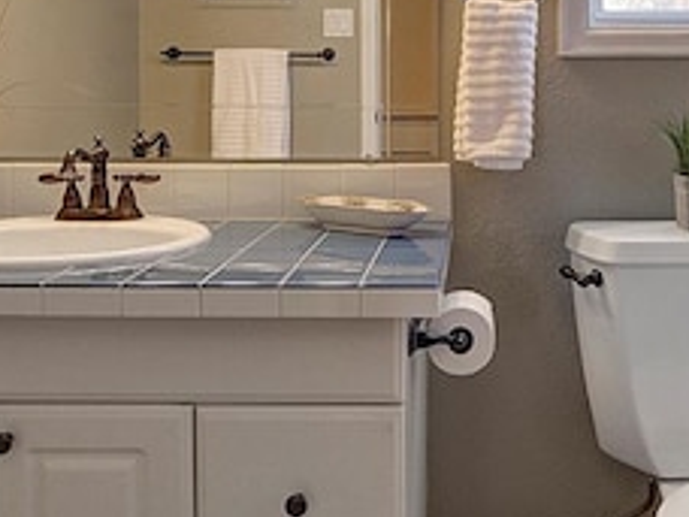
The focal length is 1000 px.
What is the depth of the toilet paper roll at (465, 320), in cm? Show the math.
Edge pixels: (461, 290), (461, 377)
Physical span ≈ 13.4 cm
Span in the image = 377 − 290 = 87 px
Depth = focal length × physical span / span in the image = 1000 × 13.4 / 87 = 154.0 cm
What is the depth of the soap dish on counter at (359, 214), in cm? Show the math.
Edge pixels: (303, 207), (426, 216)
Physical span ≈ 21.8 cm
Span in the image = √((426 − 303)² + (216 − 207)²) = 123 px
Depth = focal length × physical span / span in the image = 1000 × 21.8 / 123 = 177.2 cm
